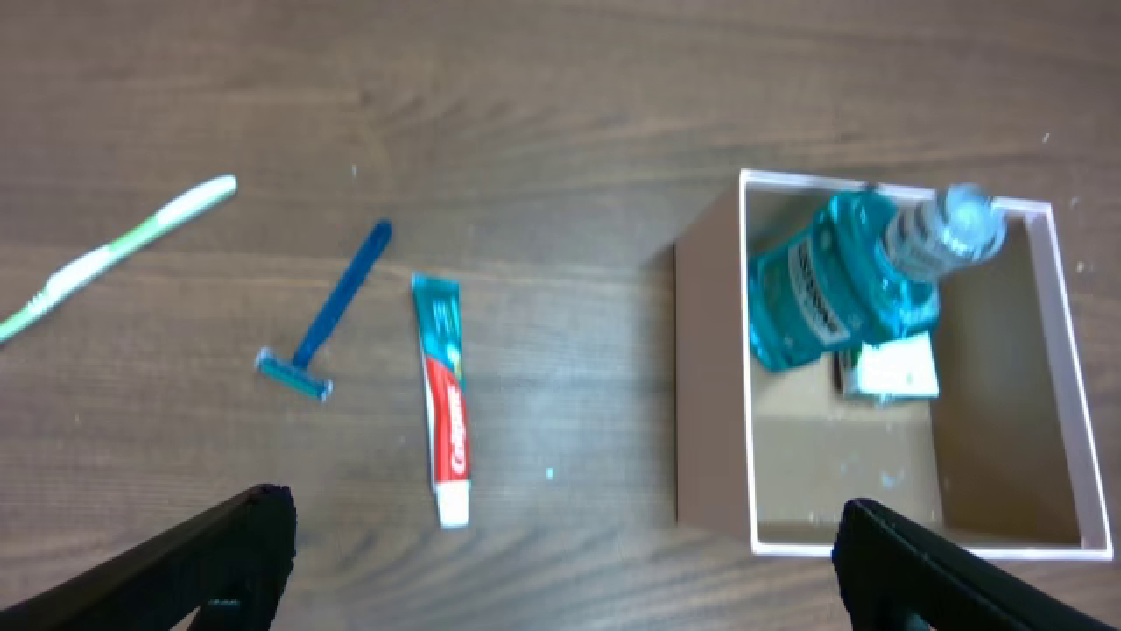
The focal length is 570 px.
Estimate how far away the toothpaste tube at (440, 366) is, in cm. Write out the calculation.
Actual size ~ 14.4 cm
Edges: (434, 279), (453, 526)
Apparent size = sqrt((453 - 434)**2 + (526 - 279)**2) = 248 px
Depth = focal length * actual size / apparent size = 570 * 14.4 / 248 = 33.1 cm
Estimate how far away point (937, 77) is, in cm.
46.0
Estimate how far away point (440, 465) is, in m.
0.319
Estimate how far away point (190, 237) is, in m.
0.345
